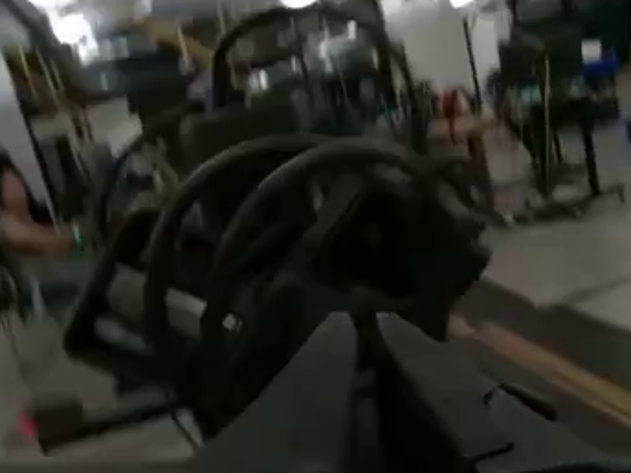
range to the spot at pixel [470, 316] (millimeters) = 3446
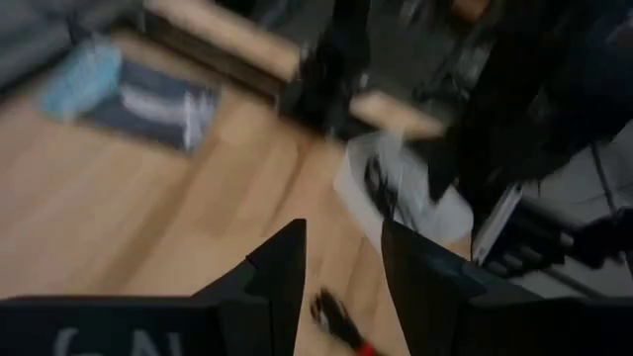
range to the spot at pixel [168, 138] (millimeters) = 474
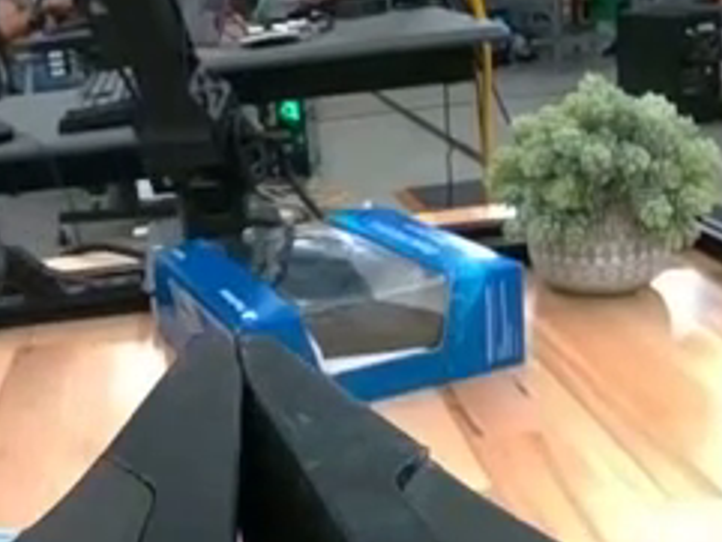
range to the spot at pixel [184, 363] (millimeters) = 97
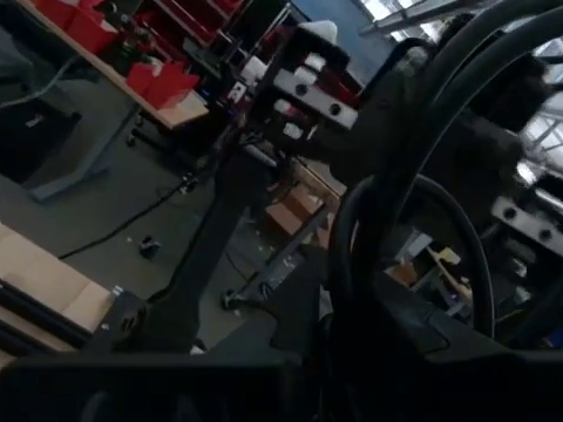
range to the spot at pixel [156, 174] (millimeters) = 3136
